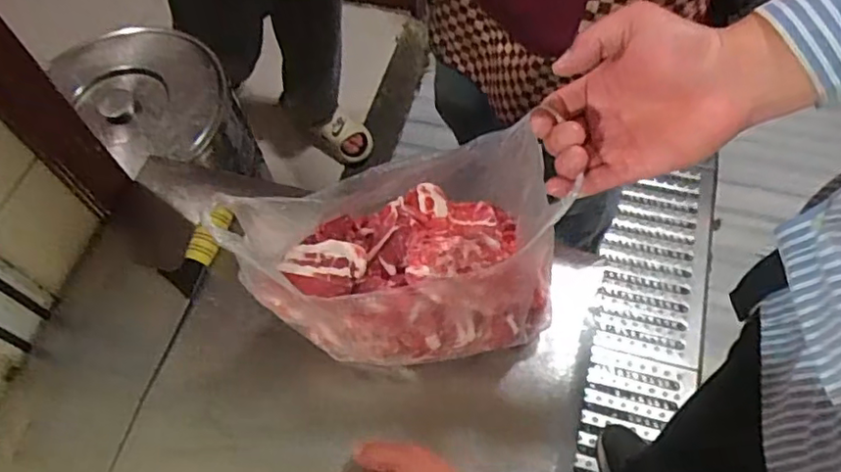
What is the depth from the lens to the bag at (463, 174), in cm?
55.2
